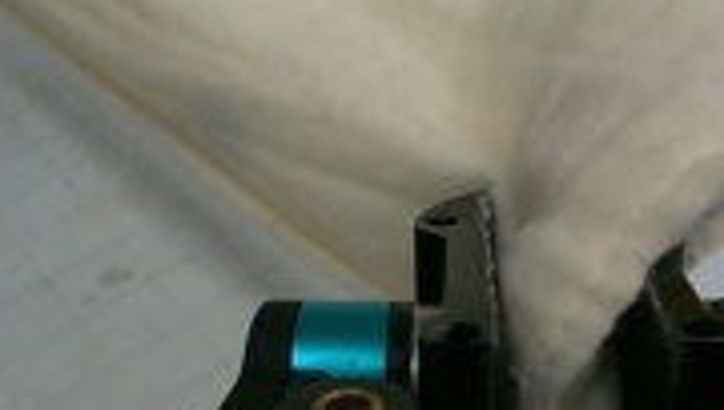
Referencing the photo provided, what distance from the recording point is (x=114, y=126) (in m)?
0.309

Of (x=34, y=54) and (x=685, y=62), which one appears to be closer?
(x=685, y=62)

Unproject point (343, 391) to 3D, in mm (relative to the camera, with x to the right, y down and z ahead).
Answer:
(-1, 15, 70)

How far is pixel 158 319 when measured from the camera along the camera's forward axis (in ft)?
0.816

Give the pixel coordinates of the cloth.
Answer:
(343,14)

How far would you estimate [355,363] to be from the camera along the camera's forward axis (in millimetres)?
80

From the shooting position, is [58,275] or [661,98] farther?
[58,275]

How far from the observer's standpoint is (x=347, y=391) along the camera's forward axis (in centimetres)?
7.0

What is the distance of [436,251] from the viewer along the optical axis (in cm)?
9.4

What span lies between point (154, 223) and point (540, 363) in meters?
0.205

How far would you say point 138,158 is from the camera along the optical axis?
0.297 meters

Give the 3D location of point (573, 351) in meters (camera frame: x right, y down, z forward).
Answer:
(0.021, 0.015, 0.086)

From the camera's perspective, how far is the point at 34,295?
25.8 cm

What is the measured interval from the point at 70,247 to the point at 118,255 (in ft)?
0.052

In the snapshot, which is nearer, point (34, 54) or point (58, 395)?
point (58, 395)

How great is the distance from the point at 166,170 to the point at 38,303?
0.060 m

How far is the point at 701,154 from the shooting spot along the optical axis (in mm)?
88

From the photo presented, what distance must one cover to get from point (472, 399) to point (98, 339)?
189mm
